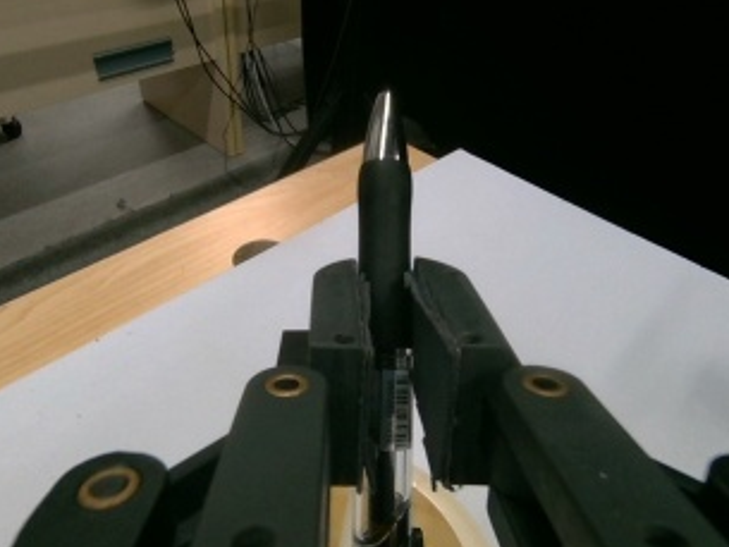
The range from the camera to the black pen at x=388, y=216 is four inches.
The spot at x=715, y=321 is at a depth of sixteen inches.
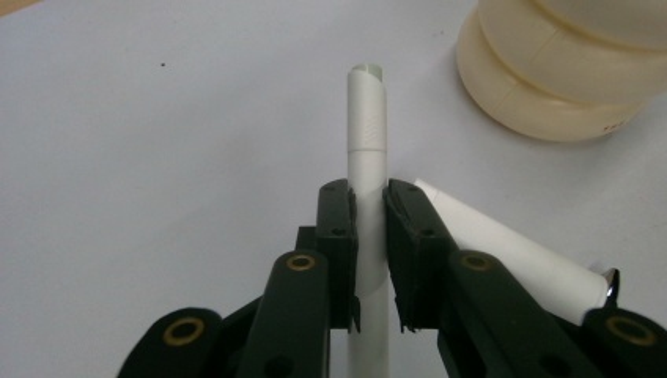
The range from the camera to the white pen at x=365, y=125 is four inches.
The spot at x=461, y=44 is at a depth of seven inches.
